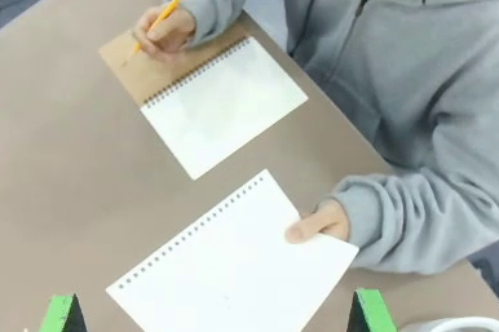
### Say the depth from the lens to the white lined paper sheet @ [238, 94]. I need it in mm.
About 686 mm.

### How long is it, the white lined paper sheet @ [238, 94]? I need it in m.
About 0.207 m.

